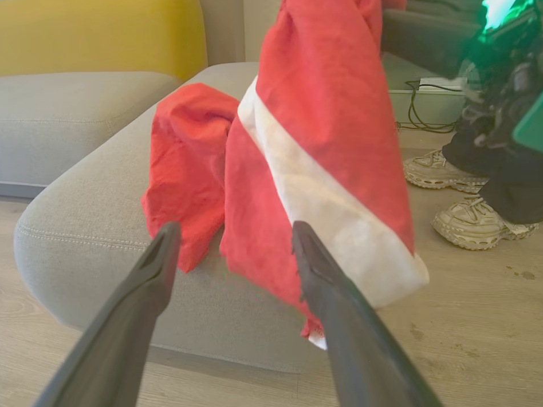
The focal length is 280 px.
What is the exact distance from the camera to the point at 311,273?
0.285 feet

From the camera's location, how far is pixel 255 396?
1.772ft

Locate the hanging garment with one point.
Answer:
[326, 113]

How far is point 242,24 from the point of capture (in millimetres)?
1271

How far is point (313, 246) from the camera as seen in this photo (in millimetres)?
96

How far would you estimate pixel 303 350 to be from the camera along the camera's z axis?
1.360 feet

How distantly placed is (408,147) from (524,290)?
2.705 feet

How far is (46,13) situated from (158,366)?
1.531 meters

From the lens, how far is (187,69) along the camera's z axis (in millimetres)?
1214

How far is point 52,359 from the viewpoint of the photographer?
1.854 feet

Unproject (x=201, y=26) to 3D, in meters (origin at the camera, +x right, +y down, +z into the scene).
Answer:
(-0.319, -0.816, 1.230)

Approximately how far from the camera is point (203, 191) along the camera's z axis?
329 mm

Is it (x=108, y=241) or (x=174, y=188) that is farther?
(x=108, y=241)

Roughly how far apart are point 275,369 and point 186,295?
20.3 centimetres

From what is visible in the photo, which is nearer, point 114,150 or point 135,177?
point 135,177

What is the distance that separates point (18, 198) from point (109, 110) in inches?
24.82

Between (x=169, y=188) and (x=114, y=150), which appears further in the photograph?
(x=114, y=150)

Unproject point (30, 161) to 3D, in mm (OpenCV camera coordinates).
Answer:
(-790, -138, 828)
